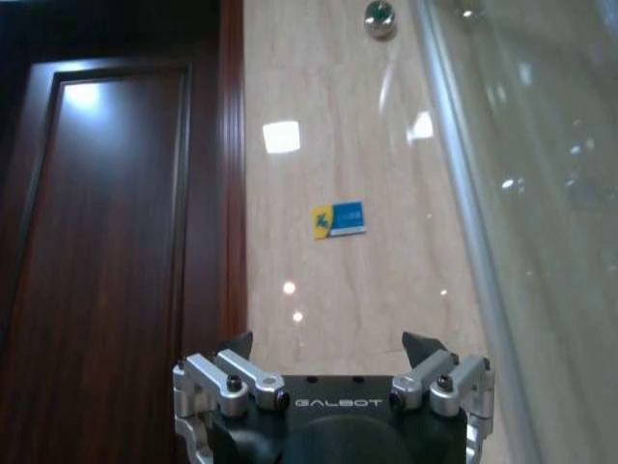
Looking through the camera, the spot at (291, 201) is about 778 millimeters away.
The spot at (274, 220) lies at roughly 765 millimeters from the camera.
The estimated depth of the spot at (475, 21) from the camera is 894 millimeters.
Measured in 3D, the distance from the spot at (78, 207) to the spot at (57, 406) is 386 millimeters.
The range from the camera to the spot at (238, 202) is 746 millimeters.
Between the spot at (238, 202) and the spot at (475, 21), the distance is 776 millimeters.
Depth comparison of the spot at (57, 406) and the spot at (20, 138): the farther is the spot at (20, 138).
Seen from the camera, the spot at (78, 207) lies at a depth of 857 millimeters.
